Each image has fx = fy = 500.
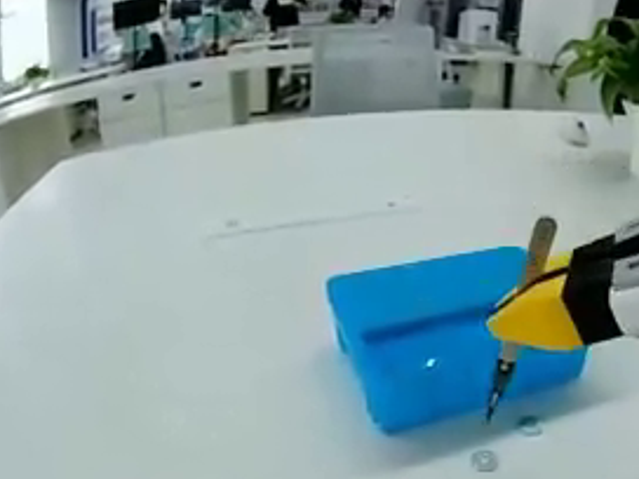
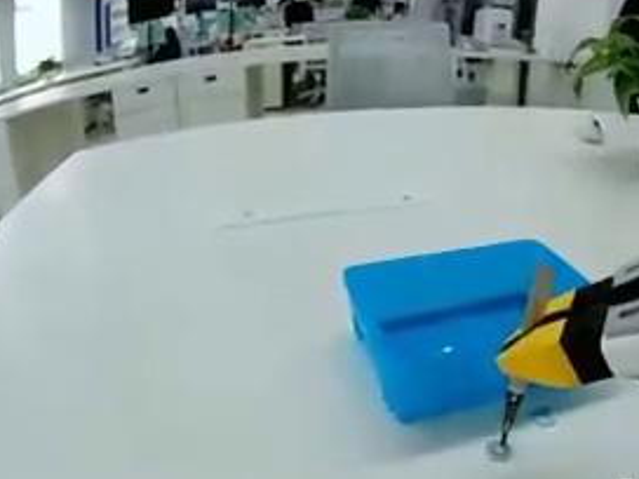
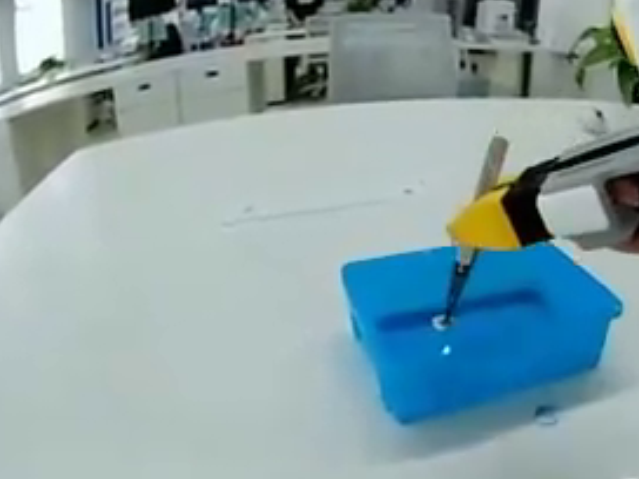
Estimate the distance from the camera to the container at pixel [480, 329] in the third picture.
35.7 cm.
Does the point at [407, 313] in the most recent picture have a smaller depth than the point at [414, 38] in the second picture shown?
Yes.
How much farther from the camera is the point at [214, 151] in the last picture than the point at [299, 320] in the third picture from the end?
46.0 cm.
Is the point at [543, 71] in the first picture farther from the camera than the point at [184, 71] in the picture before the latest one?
Yes.
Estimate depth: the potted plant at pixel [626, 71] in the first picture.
60.4 cm.
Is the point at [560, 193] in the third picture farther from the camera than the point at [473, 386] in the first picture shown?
No.
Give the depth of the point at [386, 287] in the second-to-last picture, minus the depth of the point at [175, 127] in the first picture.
-210.1 cm.
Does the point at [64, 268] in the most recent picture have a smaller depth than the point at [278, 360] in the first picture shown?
No.
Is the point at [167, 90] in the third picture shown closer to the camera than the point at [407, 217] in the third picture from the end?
No.
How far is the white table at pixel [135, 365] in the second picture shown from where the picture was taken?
38.1 cm.
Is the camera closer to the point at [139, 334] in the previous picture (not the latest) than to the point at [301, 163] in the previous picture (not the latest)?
Yes.
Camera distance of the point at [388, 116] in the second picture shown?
106.3 cm.
